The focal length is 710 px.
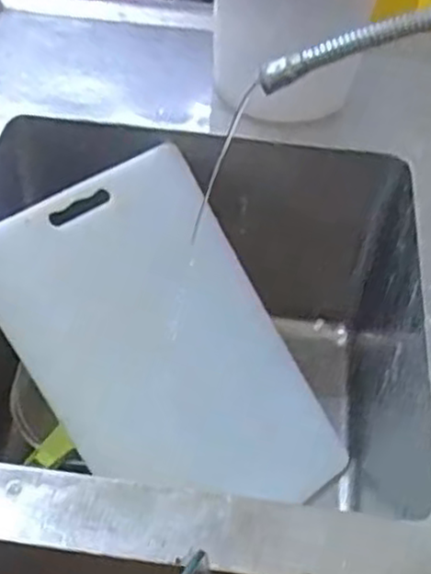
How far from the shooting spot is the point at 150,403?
2.531ft

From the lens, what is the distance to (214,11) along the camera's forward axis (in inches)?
37.38

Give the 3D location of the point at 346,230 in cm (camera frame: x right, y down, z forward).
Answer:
(16.0, -6.5, 89.0)

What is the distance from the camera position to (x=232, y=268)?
820 mm

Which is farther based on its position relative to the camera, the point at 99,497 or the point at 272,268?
the point at 272,268

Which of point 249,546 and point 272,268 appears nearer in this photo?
point 249,546

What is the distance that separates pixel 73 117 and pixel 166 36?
0.226 m

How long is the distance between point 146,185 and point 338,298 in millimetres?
314

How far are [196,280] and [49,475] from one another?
32.4cm

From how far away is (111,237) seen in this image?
77.8cm

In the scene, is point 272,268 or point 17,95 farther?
point 272,268

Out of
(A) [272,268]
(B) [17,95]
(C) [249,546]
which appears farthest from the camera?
(A) [272,268]

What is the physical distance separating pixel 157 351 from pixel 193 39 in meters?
0.452

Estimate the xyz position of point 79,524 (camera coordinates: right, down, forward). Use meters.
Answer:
(-0.097, 0.170, 0.489)

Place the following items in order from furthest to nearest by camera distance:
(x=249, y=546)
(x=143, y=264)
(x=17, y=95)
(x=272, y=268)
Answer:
(x=272, y=268) > (x=17, y=95) > (x=143, y=264) > (x=249, y=546)

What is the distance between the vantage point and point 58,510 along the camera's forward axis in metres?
0.496

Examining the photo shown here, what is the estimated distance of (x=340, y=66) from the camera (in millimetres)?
949

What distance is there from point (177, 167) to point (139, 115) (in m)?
0.079

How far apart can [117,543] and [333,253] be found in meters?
0.537

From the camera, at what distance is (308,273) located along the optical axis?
954mm

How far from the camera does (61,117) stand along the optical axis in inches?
33.71

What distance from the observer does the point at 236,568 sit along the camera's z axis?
0.474 m

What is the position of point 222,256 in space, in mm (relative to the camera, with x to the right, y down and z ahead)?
(8, -32, 819)
